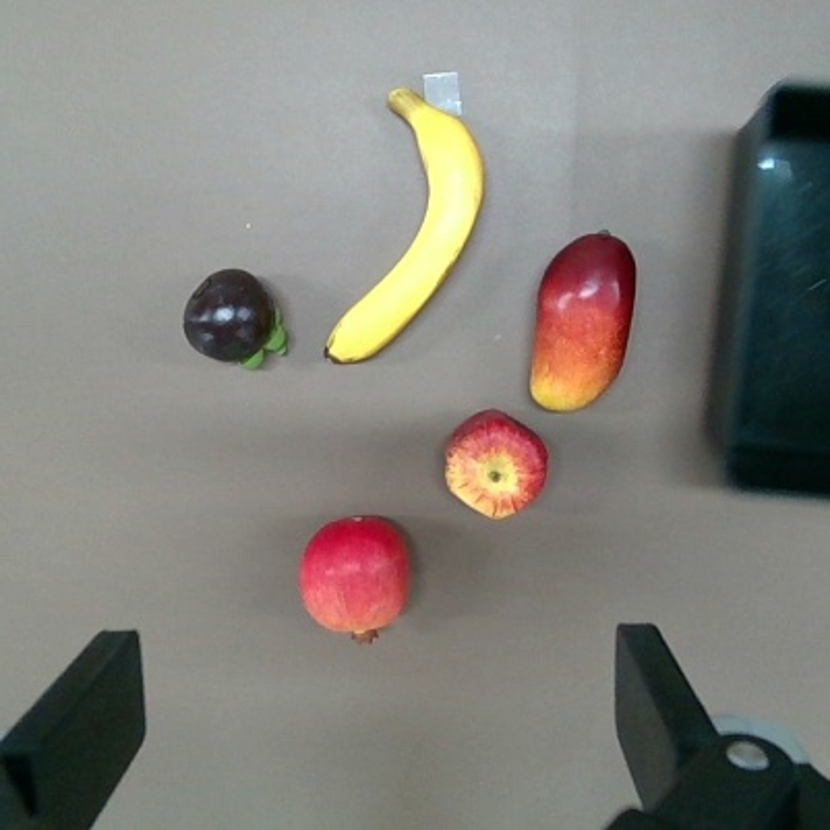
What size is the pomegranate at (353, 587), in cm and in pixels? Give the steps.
Physical span ≈ 8.0 cm
Edges: (353, 516), (353, 638)
Span in the image = 638 − 516 = 122 px
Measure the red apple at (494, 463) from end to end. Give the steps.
Physical span ≈ 6.7 cm
Edges: (450, 436), (538, 491)
Span in the image = √((538 − 450)² + (491 − 436)²) = 104 px
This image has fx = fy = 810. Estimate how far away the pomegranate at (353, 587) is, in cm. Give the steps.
Distance = focal length × physical span ÷ span in the image = 810 × 8.0 ÷ 122 = 53.1 cm
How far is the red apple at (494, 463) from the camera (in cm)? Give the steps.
Distance = focal length × physical span ÷ span in the image = 810 × 6.7 ÷ 104 = 52.2 cm
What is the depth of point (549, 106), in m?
0.548
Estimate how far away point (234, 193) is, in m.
0.563
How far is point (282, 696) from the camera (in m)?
0.609
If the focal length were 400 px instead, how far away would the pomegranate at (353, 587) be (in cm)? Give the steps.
Distance = focal length × physical span ÷ span in the image = 400 × 8.0 ÷ 122 = 26.2 cm
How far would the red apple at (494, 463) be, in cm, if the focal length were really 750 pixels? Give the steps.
Distance = focal length × physical span ÷ span in the image = 750 × 6.7 ÷ 104 = 48.3 cm
